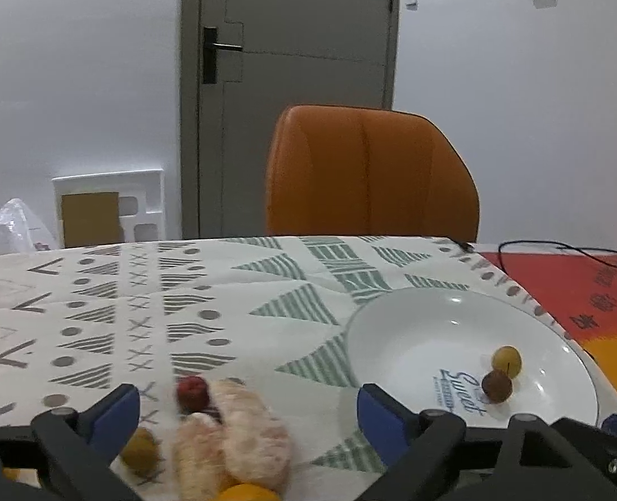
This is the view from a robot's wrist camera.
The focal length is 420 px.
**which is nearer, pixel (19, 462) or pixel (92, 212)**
Pixel (19, 462) is nearer the lens.

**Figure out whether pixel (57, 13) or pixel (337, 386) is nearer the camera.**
Going with pixel (337, 386).

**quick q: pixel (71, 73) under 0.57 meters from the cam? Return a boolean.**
false

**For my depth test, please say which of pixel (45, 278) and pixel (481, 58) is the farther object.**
I think pixel (481, 58).

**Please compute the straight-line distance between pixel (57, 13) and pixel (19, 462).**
It's about 1.756 meters.

